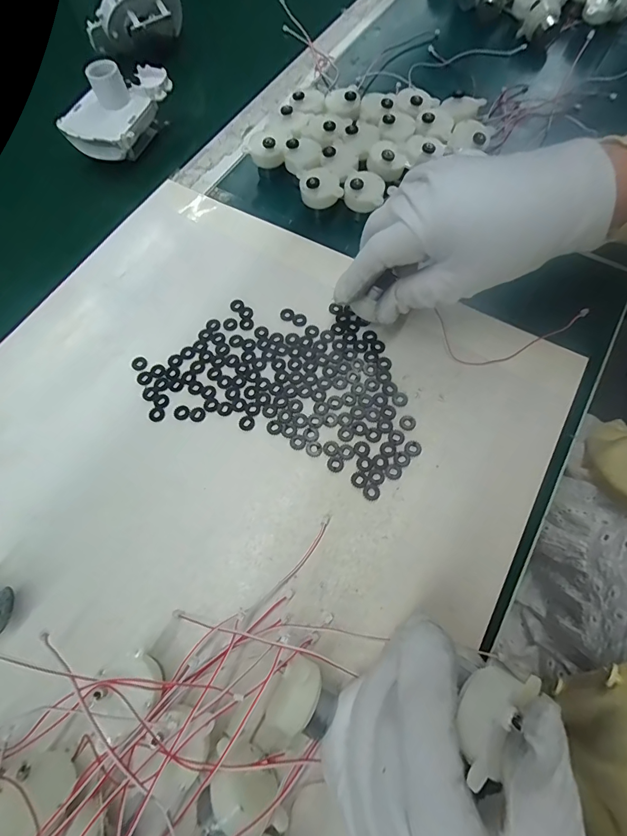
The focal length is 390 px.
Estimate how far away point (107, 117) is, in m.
0.324
